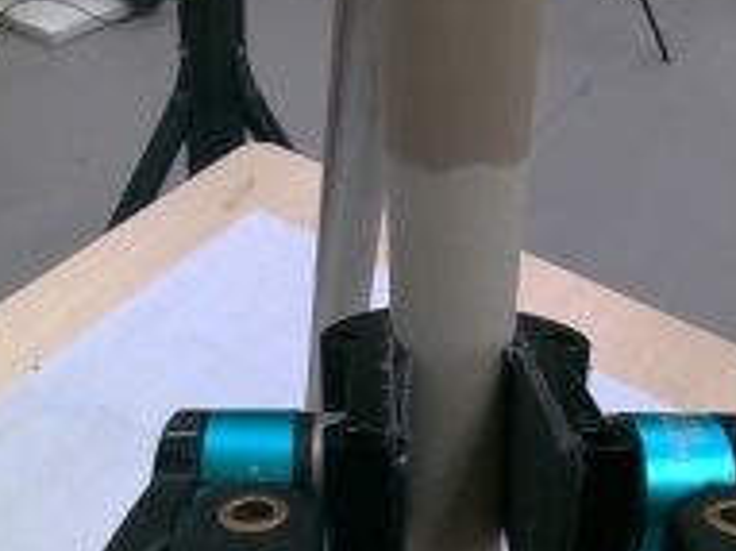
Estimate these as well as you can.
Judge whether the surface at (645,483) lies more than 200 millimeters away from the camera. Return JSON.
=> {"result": false}
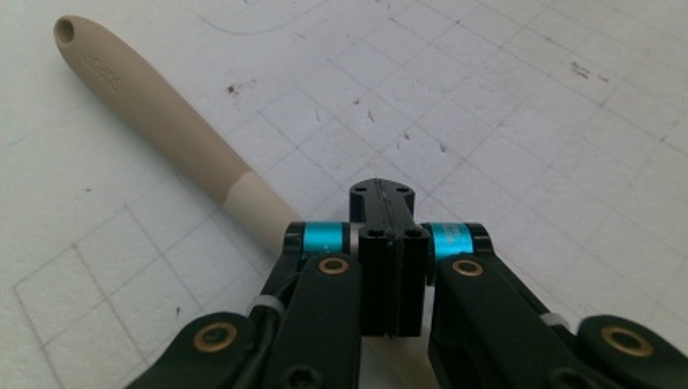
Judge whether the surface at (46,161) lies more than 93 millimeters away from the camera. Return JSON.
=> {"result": true}
